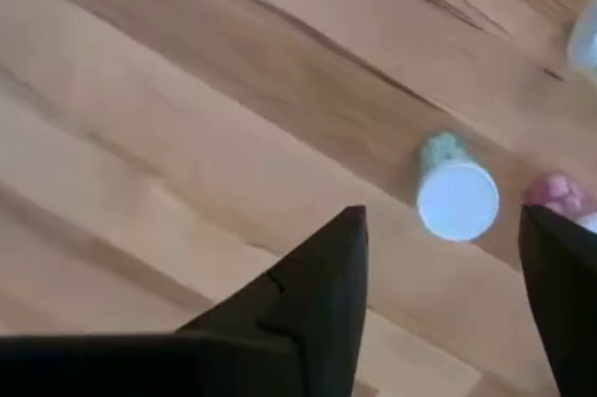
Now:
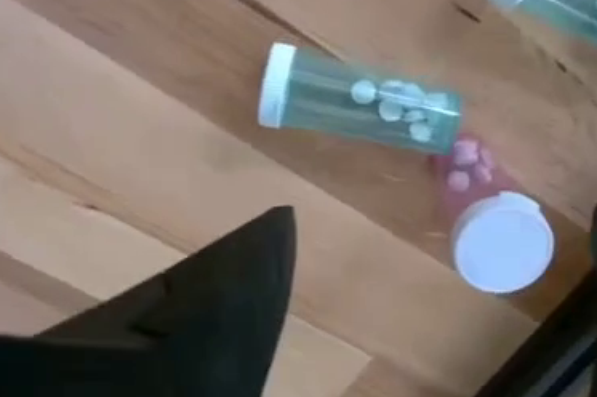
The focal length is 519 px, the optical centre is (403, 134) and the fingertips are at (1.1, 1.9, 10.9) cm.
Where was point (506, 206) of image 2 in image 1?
out of view
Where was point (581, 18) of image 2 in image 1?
out of view
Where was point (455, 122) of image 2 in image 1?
[547, 163]
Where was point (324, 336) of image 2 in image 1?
[441, 355]
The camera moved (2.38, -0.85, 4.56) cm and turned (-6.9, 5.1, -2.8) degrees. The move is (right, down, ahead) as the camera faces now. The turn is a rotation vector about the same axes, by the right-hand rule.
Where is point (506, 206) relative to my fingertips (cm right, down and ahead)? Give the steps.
Same point in image 1: out of view, so can't triangulate
Depth ≈ 13.3 cm
Right of the camera = (x − centre x) × depth / focal length = (506 − 403) × 13.3 / 519 = 2.6 cm
Down from the camera = (y − centre y) × depth / focal length = (206 − 134) × 13.3 / 519 = 1.8 cm
From the fingertips = (right, down, depth) − fingertips = (2.6, 1.8, 13.3) − (1.1, 1.9, 10.9) = (1.5, -0.1, 2.4) cm
Would closing now pinch that exact spot? no
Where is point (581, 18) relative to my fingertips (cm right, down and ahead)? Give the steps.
Same point in image 1: out of view, so can't triangulate
Depth ≈ 16.3 cm
Right of the camera = (x − centre x) × depth / focal length = (581 − 403) × 16.3 / 519 = 5.6 cm
Down from the camera = (y − centre y) × depth / focal length = (18 − 134) × 16.3 / 519 = -3.6 cm
From the fingertips = (right, down, depth) − fingertips = (5.6, -3.6, 16.3) − (1.1, 1.9, 10.9) = (4.5, -5.5, 5.4) cm
Would closing now pinch that exact spot? no
